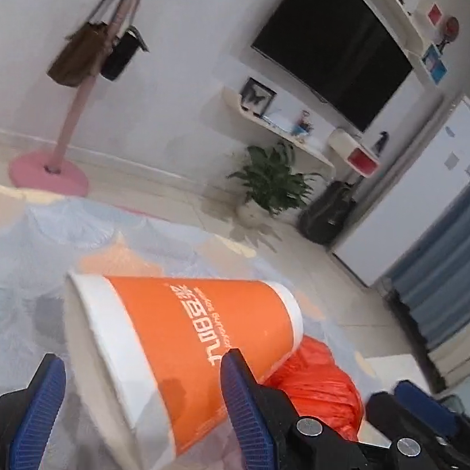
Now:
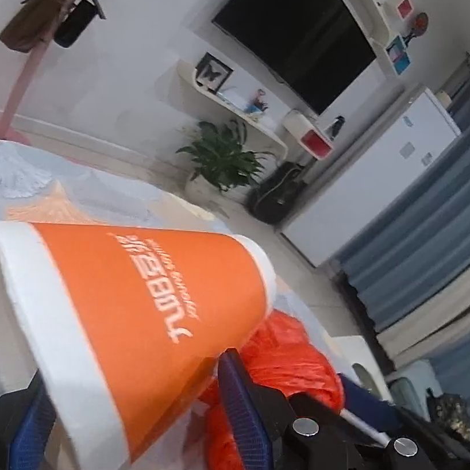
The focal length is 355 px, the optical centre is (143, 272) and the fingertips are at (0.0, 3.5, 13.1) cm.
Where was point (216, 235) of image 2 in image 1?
[249, 281]
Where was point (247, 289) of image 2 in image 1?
[275, 324]
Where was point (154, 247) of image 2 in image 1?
[199, 294]
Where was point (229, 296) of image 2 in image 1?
[259, 330]
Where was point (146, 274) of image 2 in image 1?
[192, 315]
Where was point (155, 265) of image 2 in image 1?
[199, 308]
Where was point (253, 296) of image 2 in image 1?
[280, 330]
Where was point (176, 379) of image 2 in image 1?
[214, 394]
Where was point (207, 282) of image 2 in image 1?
[241, 320]
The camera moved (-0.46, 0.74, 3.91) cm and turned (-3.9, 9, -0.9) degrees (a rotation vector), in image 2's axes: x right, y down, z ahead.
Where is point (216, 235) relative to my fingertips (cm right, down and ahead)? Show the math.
Match in image 1: (249, 281)
Lens distortion: too large to triangulate
Estimated depth ≈ 15.5 cm
Right of the camera = (x - centre x) × depth / focal length = (216 - 143) × 15.5 / 355 = 3.2 cm
Down from the camera = (y - centre y) × depth / focal length = (235 - 272) × 15.5 / 355 = -1.6 cm
From the fingertips = (right, down, depth) - fingertips = (3.2, -1.6, 15.5) - (0.0, 3.5, 13.1) = (3.2, -5.1, 2.4) cm
Is that point where the fingertips would close? no
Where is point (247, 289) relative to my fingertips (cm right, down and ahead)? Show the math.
Match in image 1: (275, 324)
Lens distortion: too large to triangulate
Estimated depth ≈ 14.0 cm
Right of the camera = (x - centre x) × depth / focal length = (247 - 143) × 14.0 / 355 = 4.1 cm
Down from the camera = (y - centre y) × depth / focal length = (289 - 272) × 14.0 / 355 = 0.7 cm
From the fingertips = (right, down, depth) - fingertips = (4.1, 0.7, 14.0) - (0.0, 3.5, 13.1) = (4.1, -2.8, 0.9) cm
Is that point where the fingertips would close? no
